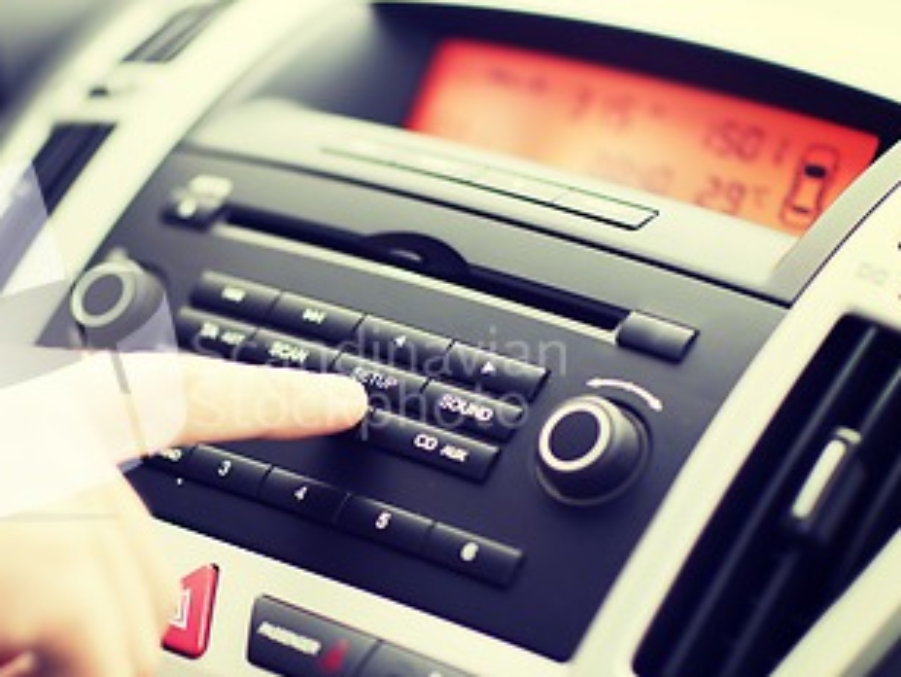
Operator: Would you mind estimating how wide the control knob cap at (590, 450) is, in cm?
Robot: 3
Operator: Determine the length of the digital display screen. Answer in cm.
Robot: 14
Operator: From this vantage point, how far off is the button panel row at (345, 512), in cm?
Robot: 71
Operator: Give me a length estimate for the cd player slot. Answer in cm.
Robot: 12
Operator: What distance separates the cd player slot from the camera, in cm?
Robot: 76
